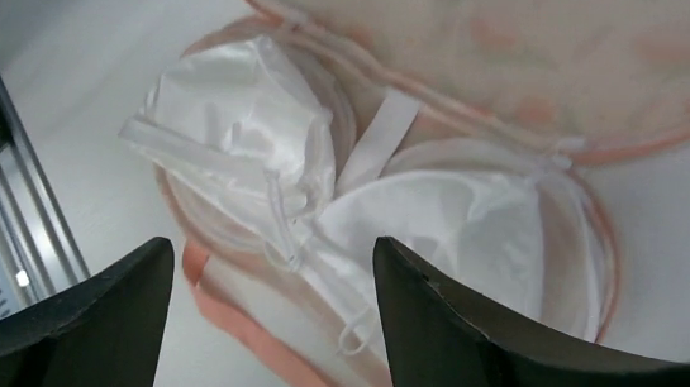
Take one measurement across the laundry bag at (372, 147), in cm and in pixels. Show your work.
Physical size ≈ 32.3 cm
Opposite edges: (136, 147), (676, 147)
Apparent size = 676 - 136 = 540 px
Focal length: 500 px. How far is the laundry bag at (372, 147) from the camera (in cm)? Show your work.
Depth = focal length * physical size / apparent size = 500 * 32.3 / 540 = 29.9 cm
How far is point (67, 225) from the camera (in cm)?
45.2
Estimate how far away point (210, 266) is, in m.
0.388
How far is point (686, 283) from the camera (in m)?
0.261
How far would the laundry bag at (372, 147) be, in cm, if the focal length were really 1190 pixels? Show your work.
Depth = focal length * physical size / apparent size = 1190 * 32.3 / 540 = 71.2 cm
